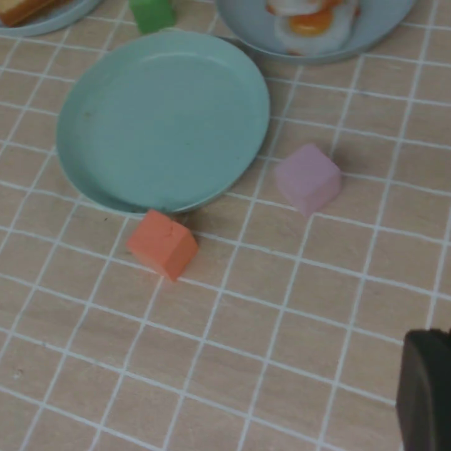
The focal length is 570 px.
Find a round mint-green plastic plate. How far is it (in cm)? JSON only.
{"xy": [163, 124], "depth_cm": 49.9}
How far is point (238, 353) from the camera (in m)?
0.40
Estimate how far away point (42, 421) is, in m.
0.41
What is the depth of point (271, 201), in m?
0.45
